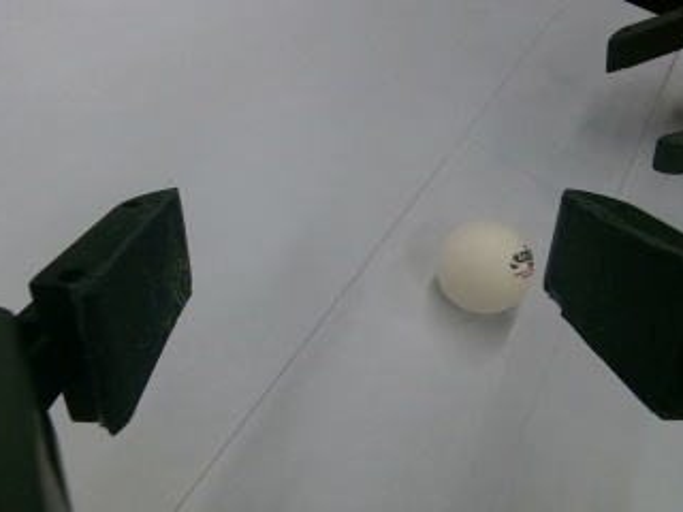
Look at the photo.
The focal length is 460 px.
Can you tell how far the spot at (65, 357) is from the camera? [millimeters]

Estimated at 71 mm.

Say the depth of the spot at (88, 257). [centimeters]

It's 7.4 cm away.

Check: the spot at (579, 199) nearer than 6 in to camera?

yes

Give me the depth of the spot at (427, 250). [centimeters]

Around 22.5 cm.

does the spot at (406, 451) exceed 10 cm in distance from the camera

yes

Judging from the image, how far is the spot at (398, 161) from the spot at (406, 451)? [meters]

Straight line: 0.149 m.

